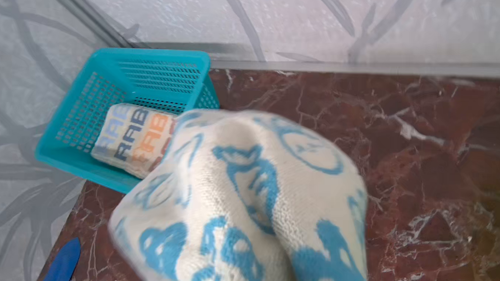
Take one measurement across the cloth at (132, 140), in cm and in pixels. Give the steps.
True span ≈ 13.2 cm
Edges: (121, 168), (146, 108)
Span in pixels = sqrt((146 - 121)^2 + (168 - 108)^2) = 65 px
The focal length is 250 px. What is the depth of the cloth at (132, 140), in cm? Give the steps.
Distance from the camera = focal length * true span / span in pixels = 250 * 13.2 / 65 = 50.8 cm
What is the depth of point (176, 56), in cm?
47.5
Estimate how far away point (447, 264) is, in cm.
32.6
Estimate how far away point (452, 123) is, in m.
0.383
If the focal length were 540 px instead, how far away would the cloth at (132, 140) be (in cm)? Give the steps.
Distance from the camera = focal length * true span / span in pixels = 540 * 13.2 / 65 = 109.7 cm
